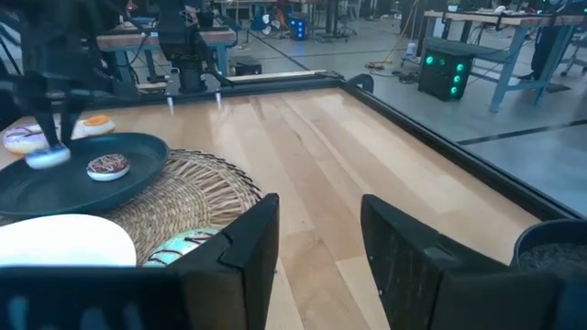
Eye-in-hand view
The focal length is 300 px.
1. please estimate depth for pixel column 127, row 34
Maybe 1.669 meters.
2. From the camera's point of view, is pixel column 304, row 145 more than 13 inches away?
yep
